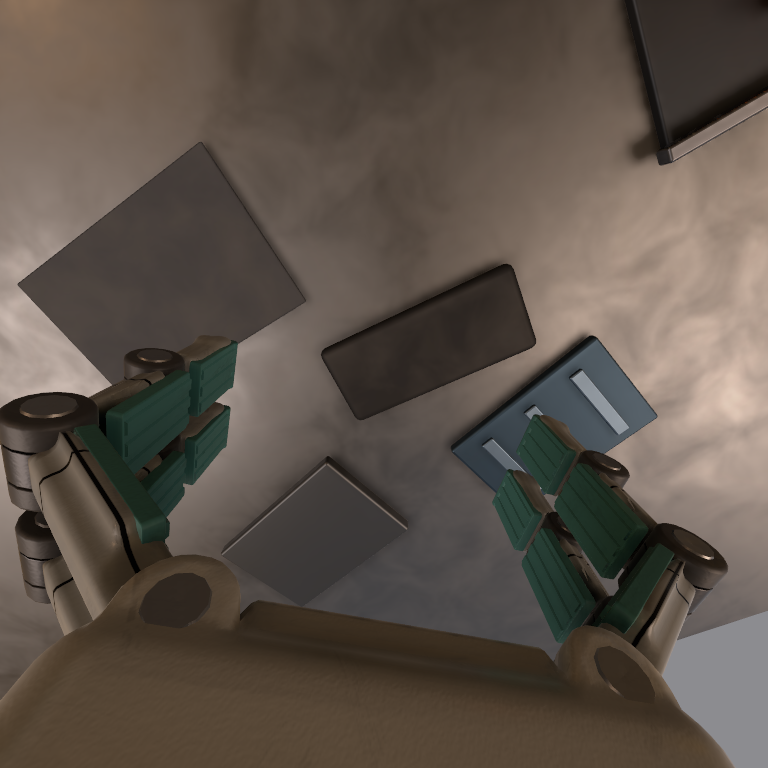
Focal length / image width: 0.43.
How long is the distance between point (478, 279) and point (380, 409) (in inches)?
4.98

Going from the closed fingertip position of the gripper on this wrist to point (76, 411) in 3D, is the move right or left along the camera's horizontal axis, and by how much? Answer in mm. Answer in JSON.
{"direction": "left", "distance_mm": 60}

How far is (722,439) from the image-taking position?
12.62 inches

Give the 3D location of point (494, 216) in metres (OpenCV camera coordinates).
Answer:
(0.079, -0.119, 0.251)

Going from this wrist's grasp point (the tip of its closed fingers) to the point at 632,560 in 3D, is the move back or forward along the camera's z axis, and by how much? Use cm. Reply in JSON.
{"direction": "back", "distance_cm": 5.4}

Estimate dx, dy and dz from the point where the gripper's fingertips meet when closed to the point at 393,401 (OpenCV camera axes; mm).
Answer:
(11, -5, 143)

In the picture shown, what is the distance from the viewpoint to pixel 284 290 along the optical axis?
0.265 metres

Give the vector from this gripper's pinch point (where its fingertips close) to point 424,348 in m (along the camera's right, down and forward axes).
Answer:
(0.034, -0.047, 0.126)

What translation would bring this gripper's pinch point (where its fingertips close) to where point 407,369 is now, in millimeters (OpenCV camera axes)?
(21, -31, 132)

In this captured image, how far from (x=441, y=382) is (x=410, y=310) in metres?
0.063

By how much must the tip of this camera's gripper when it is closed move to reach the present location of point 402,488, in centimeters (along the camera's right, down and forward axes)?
(2.1, 8.2, 19.2)

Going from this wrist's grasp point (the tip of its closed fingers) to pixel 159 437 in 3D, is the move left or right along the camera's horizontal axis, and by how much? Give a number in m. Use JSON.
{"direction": "left", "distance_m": 0.056}

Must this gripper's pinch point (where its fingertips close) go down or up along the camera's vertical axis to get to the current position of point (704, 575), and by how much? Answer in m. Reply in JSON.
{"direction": "down", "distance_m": 0.024}

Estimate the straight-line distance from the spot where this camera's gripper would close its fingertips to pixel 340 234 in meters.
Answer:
0.168

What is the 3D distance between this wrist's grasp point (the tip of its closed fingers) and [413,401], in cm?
16.0

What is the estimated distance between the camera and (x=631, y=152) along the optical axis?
0.236 metres

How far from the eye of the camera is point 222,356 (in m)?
0.121

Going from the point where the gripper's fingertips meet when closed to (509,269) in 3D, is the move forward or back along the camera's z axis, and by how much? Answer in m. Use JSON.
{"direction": "forward", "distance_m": 0.105}

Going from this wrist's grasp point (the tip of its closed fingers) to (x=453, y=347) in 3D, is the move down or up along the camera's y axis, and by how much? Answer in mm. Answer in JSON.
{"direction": "up", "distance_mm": 47}

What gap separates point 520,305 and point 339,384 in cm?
15.1
